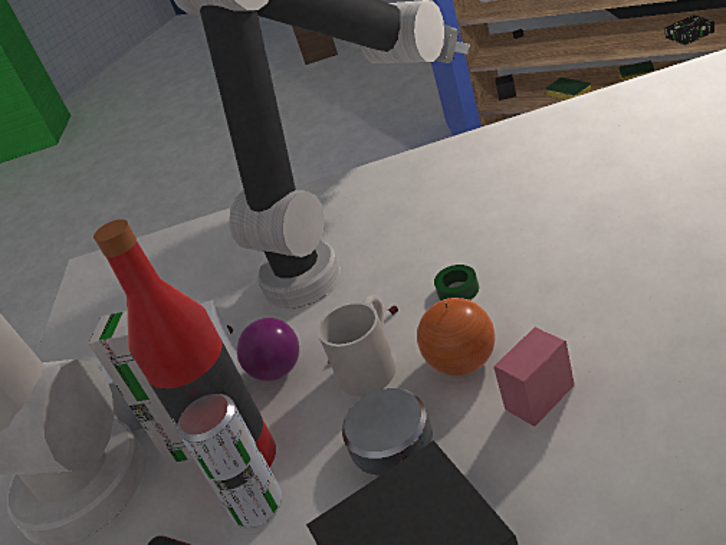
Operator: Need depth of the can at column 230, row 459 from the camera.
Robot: I'd say 681 millimeters.
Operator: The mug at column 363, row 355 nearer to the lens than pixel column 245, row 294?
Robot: yes
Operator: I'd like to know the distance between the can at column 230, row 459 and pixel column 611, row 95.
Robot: Straight line: 832 millimeters.
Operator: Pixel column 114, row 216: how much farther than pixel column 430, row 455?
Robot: 2032 millimeters, approximately.
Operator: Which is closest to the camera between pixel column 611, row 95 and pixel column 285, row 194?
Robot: Pixel column 285, row 194 is the nearer one.
